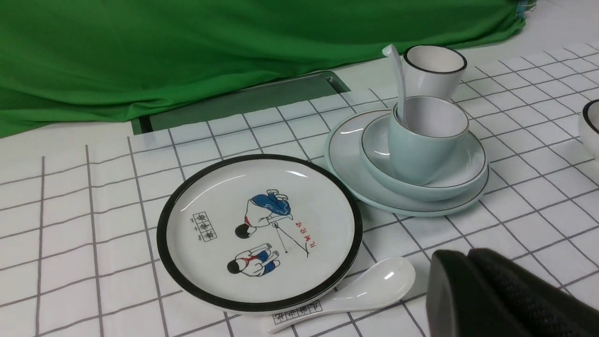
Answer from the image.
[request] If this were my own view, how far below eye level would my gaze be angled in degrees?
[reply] 42°.
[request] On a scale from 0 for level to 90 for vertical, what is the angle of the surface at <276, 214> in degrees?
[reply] 1°.
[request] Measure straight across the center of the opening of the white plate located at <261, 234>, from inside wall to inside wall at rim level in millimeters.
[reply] 174 millimetres.
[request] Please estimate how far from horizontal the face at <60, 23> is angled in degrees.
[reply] 84°.
